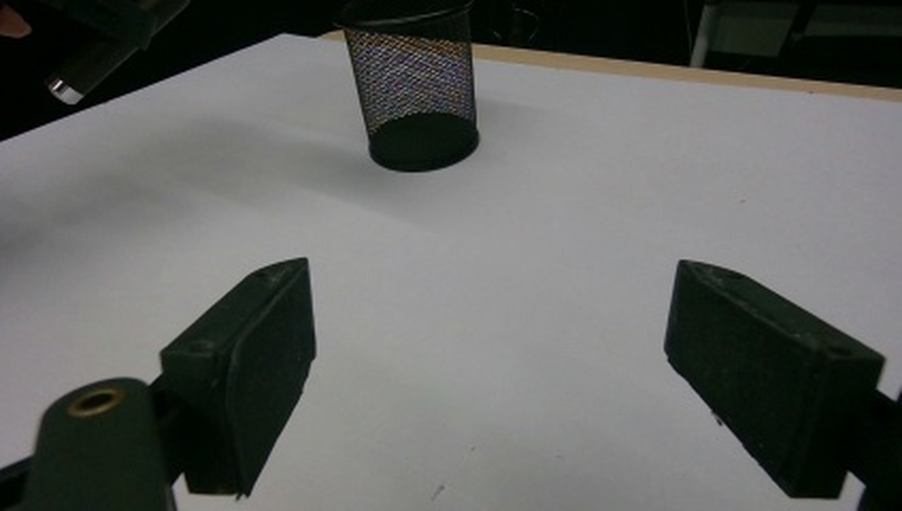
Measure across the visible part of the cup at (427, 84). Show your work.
Actual span ≈ 7.6 cm
Opposite edges: (357, 87), (474, 82)
Apparent span = sqrt((474 - 357)^2 + (87 - 82)^2) = 117 px
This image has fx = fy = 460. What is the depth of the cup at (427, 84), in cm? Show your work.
Distance from the camera = focal length * actual span / apparent span = 460 * 7.6 / 117 = 29.9 cm
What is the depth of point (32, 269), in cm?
27.8
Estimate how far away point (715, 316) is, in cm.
8.3
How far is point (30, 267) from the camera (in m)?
0.281
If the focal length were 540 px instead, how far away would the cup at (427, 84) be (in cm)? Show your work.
Distance from the camera = focal length * actual span / apparent span = 540 * 7.6 / 117 = 35.1 cm
